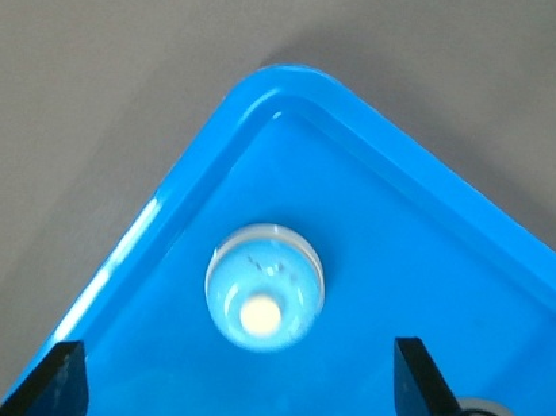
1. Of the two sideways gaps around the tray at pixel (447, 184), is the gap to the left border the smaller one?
no
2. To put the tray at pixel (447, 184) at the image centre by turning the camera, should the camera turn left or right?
right
